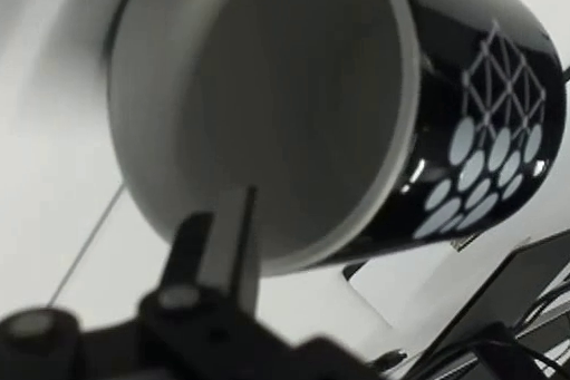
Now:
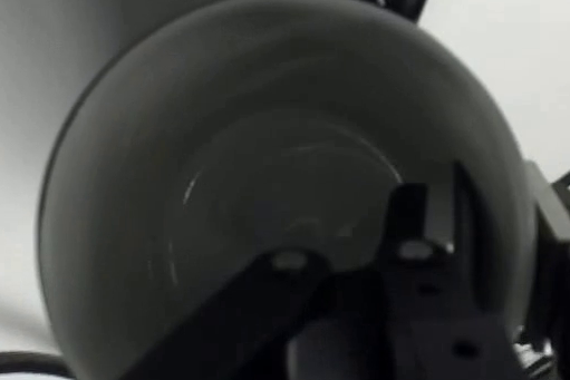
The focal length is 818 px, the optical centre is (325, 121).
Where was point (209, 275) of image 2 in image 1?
hidden
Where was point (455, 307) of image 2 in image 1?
on the gripper
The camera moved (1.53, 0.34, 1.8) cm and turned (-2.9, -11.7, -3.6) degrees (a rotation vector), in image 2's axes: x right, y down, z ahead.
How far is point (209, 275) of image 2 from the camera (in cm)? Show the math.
In image 1: hidden, so can't triangulate
Estimated depth ≈ 16.9 cm
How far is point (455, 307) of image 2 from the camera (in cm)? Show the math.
In image 1: it moves with the camera, so can't triangulate
Estimated depth ≈ 10.8 cm
